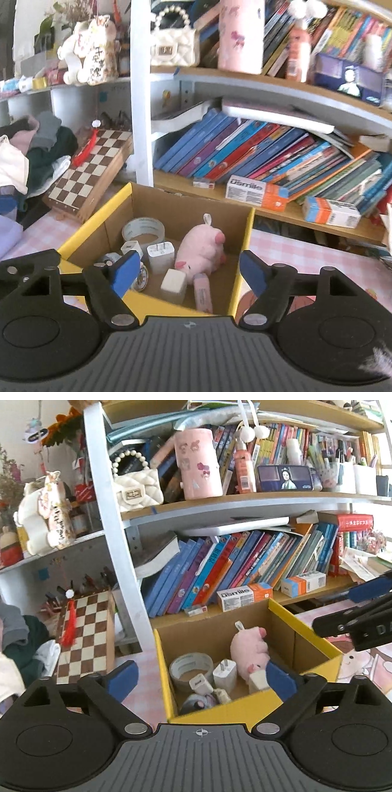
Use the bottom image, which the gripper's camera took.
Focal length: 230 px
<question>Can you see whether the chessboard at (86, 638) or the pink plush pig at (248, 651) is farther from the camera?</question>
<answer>chessboard</answer>
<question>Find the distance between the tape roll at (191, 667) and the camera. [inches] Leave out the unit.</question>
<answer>17.4</answer>
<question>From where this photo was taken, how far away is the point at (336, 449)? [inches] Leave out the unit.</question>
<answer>16.8</answer>
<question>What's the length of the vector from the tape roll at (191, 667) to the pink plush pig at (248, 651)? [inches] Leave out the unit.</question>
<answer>5.0</answer>
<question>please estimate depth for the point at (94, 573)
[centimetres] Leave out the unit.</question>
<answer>74.0</answer>
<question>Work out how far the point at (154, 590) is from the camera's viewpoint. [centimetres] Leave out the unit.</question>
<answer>59.3</answer>
